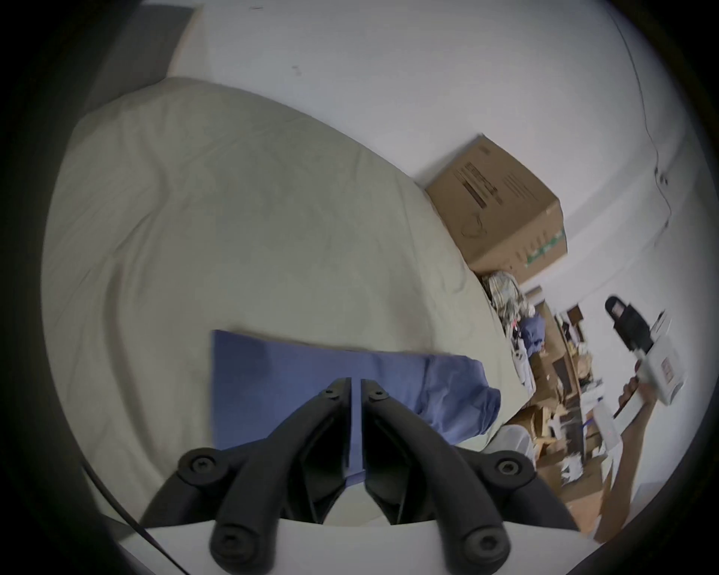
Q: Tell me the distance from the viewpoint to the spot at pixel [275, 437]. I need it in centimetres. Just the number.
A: 5.6
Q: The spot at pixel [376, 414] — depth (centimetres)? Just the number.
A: 7.5
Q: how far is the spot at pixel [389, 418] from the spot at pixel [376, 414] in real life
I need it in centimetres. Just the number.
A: 0.6
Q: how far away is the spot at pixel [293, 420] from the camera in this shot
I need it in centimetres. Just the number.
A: 6.6
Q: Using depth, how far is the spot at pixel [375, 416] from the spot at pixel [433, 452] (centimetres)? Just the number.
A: 2.9
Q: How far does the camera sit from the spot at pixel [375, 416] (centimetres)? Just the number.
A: 7.5
